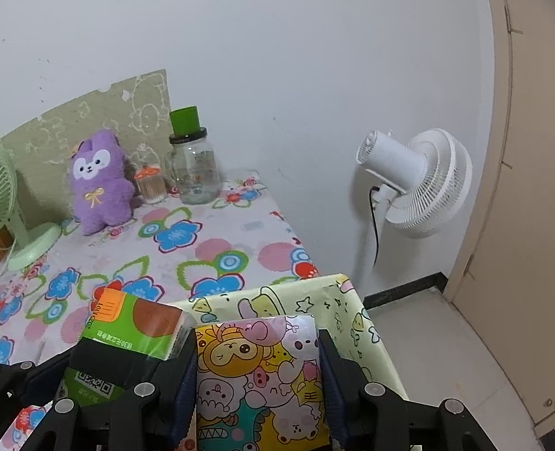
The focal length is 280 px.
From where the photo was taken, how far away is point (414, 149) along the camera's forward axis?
23.61 inches

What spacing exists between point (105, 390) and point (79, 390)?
0.016m

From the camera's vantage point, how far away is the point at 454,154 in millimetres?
493

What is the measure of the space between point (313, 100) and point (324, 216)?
13.20 inches

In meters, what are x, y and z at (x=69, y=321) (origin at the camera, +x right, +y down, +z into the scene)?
(-0.282, 0.120, 0.280)

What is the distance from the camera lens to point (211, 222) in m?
0.458

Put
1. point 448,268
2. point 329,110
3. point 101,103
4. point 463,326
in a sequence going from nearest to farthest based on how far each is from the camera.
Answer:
1. point 101,103
2. point 329,110
3. point 463,326
4. point 448,268

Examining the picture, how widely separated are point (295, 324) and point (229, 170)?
591mm

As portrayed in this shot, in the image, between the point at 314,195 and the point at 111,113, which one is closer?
the point at 111,113

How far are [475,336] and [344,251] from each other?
0.806 m

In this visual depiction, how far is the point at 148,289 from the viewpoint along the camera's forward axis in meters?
0.327

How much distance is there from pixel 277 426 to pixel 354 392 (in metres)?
0.029

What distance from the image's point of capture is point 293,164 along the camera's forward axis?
695 millimetres

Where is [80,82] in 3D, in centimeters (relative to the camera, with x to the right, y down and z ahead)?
(-41.9, -34.1, 43.6)

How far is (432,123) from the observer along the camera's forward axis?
733 mm

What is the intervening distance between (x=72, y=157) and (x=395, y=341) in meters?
1.255

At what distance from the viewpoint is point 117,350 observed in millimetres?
97

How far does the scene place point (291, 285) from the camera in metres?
0.187

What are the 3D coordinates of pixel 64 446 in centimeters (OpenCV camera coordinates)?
(-5.2, 5.2, 3.5)

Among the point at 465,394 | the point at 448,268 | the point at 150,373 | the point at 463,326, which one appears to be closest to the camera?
the point at 150,373

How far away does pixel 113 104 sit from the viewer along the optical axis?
492 mm

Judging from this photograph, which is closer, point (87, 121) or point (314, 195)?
point (87, 121)

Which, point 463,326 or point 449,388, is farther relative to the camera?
point 463,326
